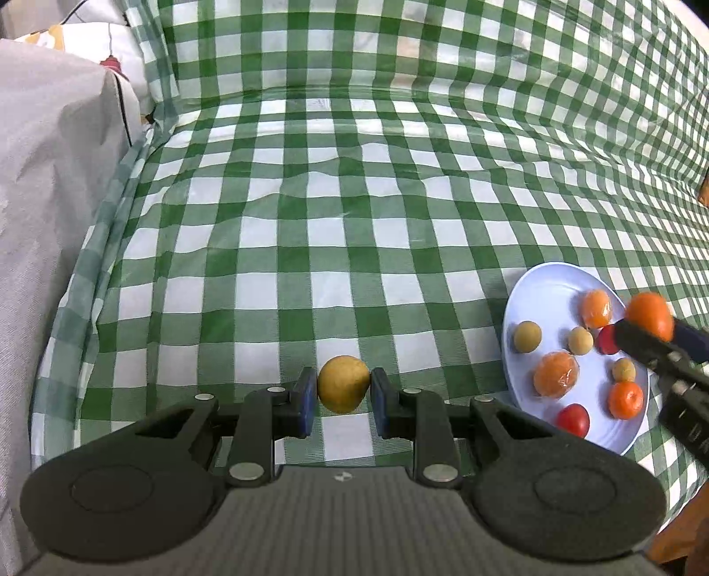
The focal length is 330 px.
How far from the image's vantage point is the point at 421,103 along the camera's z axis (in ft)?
1.383

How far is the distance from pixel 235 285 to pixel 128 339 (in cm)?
10.3

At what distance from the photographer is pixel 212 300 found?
249 millimetres

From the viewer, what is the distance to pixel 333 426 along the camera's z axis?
217 millimetres

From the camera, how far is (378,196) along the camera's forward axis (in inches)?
12.65

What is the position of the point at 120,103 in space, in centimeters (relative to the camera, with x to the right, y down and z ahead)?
(-25.6, -21.9, 26.2)

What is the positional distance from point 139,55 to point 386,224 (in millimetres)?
372

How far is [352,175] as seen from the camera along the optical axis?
33.4 centimetres

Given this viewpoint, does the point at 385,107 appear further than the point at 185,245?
Yes

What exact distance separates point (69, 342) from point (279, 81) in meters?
0.403

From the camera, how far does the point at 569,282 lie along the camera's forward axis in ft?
0.935

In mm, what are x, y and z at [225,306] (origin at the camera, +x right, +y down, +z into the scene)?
(-94, 8, 248)

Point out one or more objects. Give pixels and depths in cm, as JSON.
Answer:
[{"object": "yellow fruit", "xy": [344, 383], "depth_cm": 13.7}]

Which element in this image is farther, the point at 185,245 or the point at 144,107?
the point at 144,107

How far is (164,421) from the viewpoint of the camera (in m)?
0.077

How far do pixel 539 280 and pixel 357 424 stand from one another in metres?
0.214

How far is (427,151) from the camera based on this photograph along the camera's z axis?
375mm

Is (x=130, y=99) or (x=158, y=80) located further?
(x=158, y=80)
